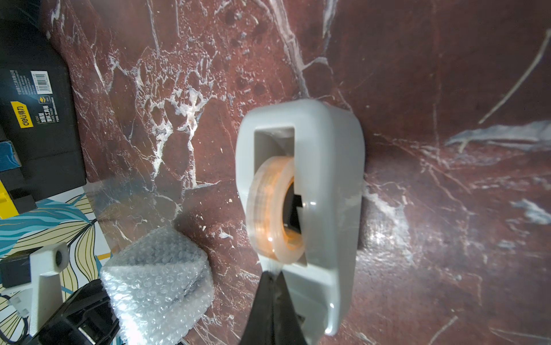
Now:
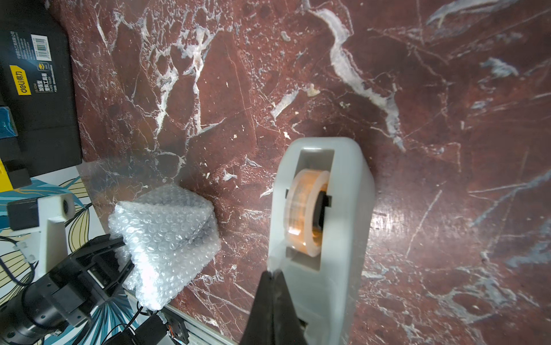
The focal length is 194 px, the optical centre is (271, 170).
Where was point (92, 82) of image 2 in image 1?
[92, 115]
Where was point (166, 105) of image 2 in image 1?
[162, 154]
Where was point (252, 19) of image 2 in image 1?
[246, 95]
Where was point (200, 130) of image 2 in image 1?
[195, 185]
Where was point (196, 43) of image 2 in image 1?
[190, 104]
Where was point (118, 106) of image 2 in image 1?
[117, 143]
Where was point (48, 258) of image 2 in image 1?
[40, 314]
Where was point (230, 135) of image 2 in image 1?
[225, 198]
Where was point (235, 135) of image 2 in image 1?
[230, 200]
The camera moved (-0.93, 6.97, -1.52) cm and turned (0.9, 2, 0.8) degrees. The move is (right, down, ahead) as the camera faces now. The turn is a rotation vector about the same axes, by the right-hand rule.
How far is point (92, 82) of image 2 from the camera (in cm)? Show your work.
In image 1: (92, 115)
Lens distortion: small, but non-square pixels can throw off triangulation
Depth by eye ≈ 37.0 cm
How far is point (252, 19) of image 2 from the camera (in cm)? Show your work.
In image 1: (246, 95)
Lens distortion: small, but non-square pixels can throw off triangulation
Depth by eye ≈ 17.0 cm
